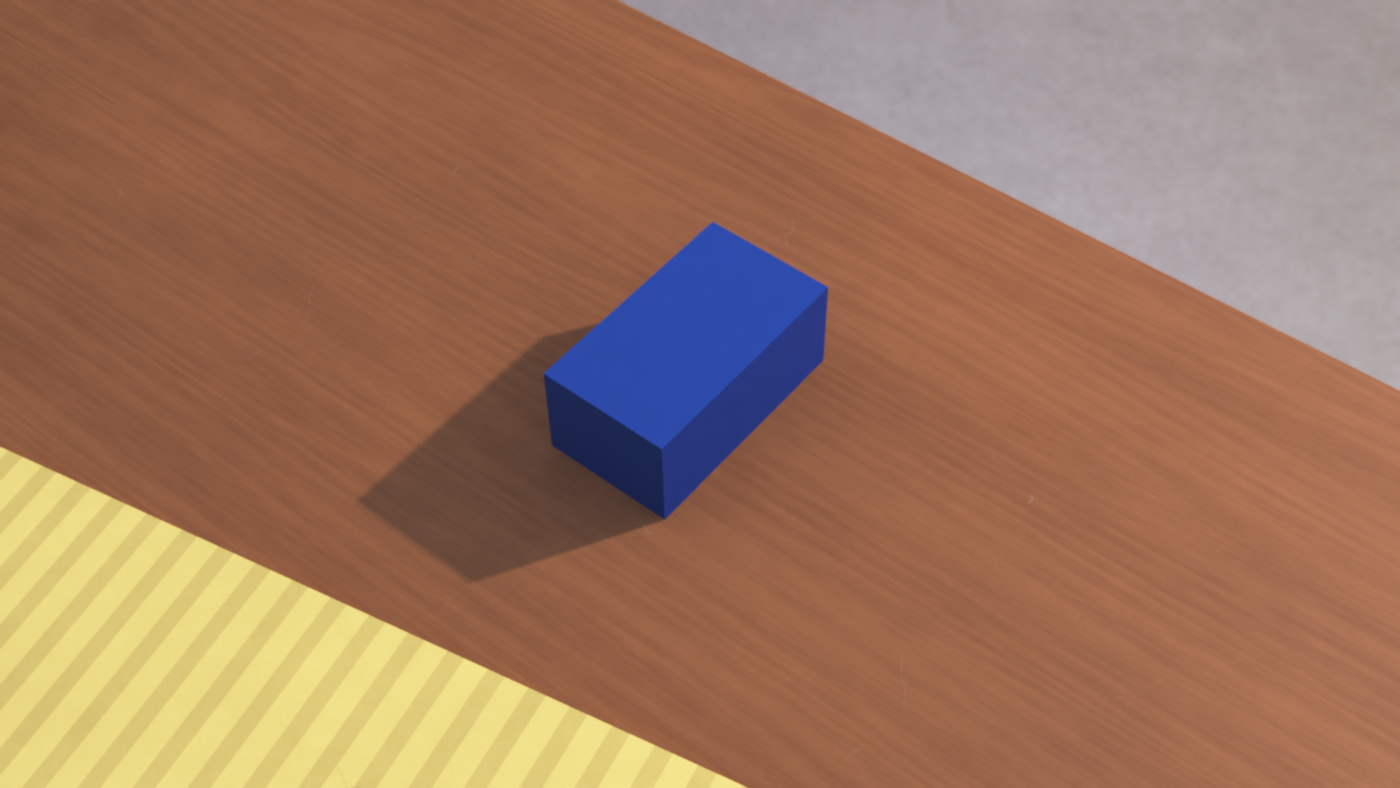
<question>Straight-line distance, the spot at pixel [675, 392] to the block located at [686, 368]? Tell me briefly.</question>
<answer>Approximately 0.7 centimeters.</answer>
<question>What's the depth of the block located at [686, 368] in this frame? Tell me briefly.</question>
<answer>Around 39.7 centimeters.</answer>
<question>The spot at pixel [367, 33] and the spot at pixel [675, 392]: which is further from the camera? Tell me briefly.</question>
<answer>The spot at pixel [367, 33] lies farther out.</answer>
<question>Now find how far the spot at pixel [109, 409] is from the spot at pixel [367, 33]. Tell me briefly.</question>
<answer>Approximately 13.9 centimeters.</answer>
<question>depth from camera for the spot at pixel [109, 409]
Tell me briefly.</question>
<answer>Somewhere near 42.4 centimeters.</answer>
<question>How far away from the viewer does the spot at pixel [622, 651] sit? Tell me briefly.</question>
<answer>Depth: 38.2 centimeters.</answer>
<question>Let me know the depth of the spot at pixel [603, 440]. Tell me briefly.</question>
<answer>I'd estimate 39.8 centimeters.</answer>
